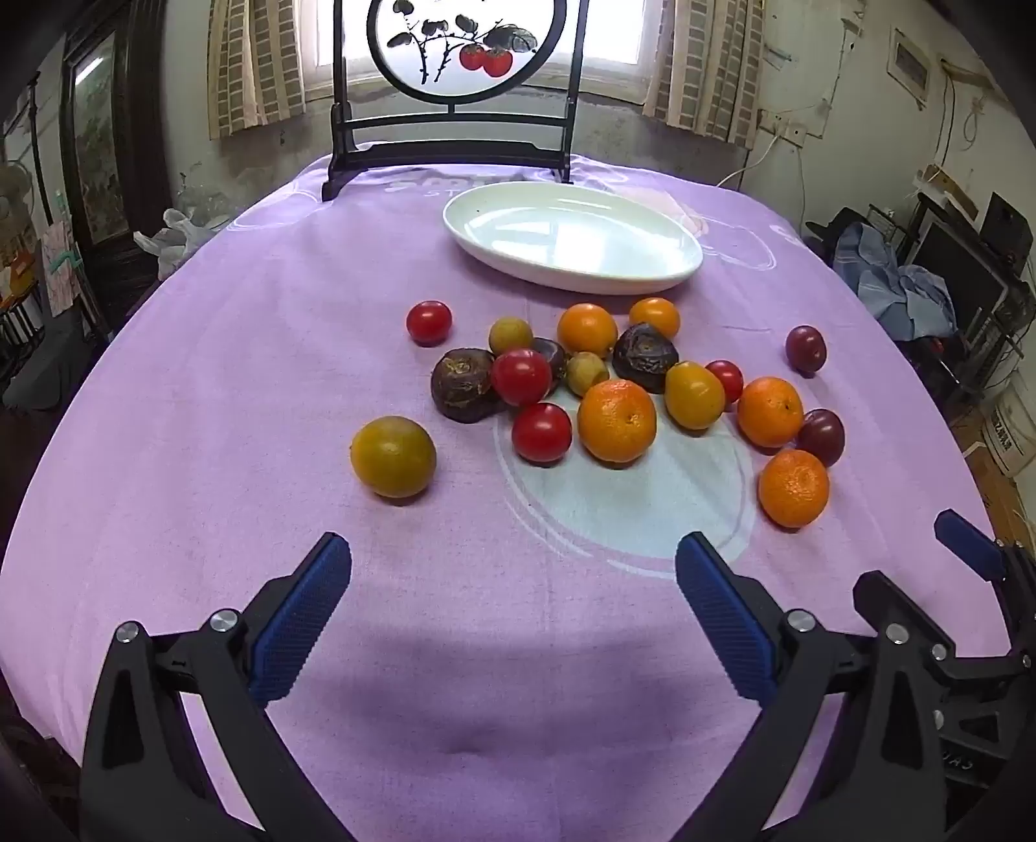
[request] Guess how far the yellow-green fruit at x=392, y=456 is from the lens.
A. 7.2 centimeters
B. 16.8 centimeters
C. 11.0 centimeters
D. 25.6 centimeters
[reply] B. 16.8 centimeters
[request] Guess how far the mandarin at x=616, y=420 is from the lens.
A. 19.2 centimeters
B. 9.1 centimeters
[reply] A. 19.2 centimeters
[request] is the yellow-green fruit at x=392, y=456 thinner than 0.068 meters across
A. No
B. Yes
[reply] B. Yes
